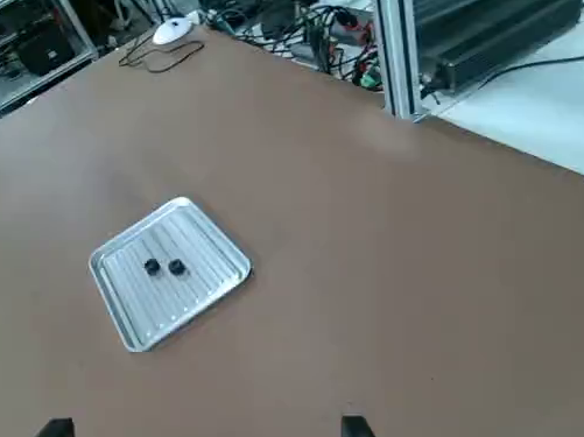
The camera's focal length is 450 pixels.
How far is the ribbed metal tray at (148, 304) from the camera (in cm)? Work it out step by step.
True size ≈ 20.1 cm
Edges: (108, 309), (220, 230)
Size in the image = sqrt((220 - 108)^2 + (309 - 230)^2) = 137 px
Distance = focal length * true size / size in the image = 450 * 20.1 / 137 = 66.0 cm
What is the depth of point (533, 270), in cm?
46.8
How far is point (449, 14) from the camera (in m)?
0.782
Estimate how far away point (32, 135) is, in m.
1.283
